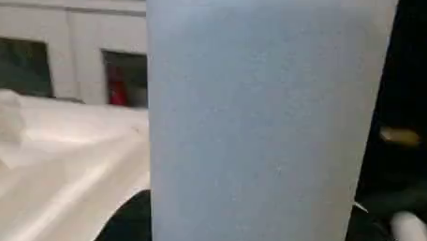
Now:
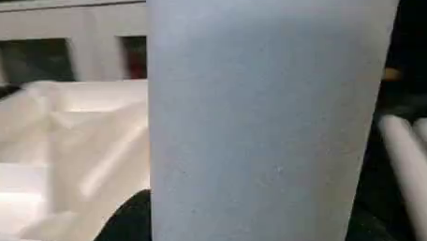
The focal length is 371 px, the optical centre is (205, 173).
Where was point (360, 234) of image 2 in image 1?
on the gripper
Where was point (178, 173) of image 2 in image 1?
moved
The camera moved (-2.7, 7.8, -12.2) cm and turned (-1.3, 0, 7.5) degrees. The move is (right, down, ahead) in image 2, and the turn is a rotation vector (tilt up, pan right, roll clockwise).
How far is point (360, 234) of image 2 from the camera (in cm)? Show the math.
In image 1: it moves with the camera, so can't triangulate
Estimated depth ≈ 7.8 cm
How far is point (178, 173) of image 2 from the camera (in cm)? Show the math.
In image 1: it moved, so can't triangulate
Estimated depth ≈ 6.5 cm
